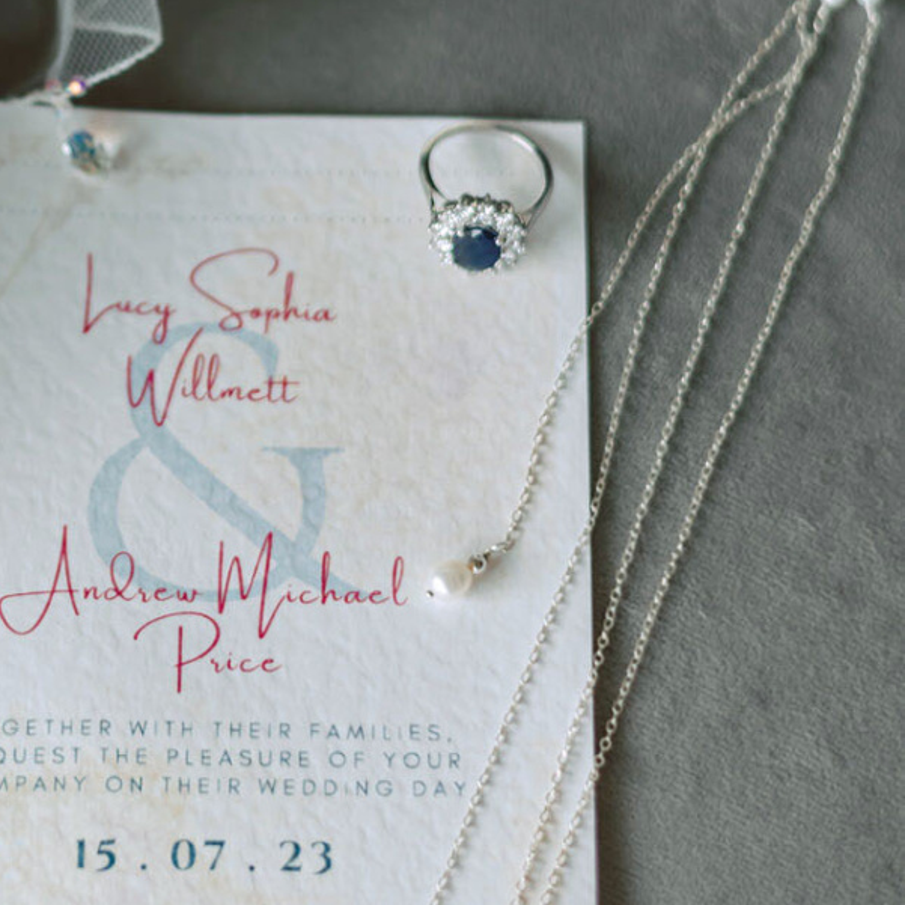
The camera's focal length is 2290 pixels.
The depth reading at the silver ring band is 33.5 cm.
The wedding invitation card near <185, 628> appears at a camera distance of 32.8 cm.
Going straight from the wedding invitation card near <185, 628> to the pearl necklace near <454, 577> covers 3.9 cm.
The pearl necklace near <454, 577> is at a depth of 32.6 cm.
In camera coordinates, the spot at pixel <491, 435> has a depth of 33.6 cm.
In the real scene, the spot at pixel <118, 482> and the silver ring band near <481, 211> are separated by 6.6 cm, point to point.
